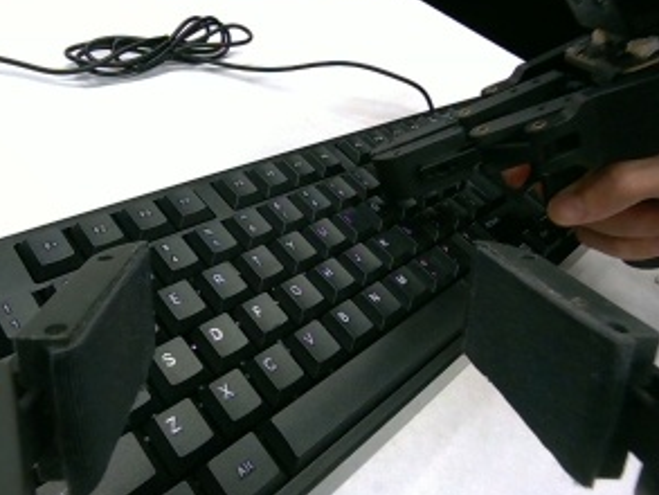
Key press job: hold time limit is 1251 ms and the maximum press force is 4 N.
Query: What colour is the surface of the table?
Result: The table surface is white.
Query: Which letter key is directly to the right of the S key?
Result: The D key.
Query: Could you estimate how far the spot at (199, 147) is from the camera (cm)?
Result: 26.5
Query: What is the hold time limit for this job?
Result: 1251 ms.
Query: Estimate how far from the lens the keyboard at (280, 273) is. (Unit: cm)
Result: 19.3
Query: So how far away from us is the spot at (520, 320) in this picture (cm)?
Result: 8.7
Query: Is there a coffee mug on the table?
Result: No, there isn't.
Query: What's the camera depth reading for the spot at (313, 460) (cm)?
Result: 15.3
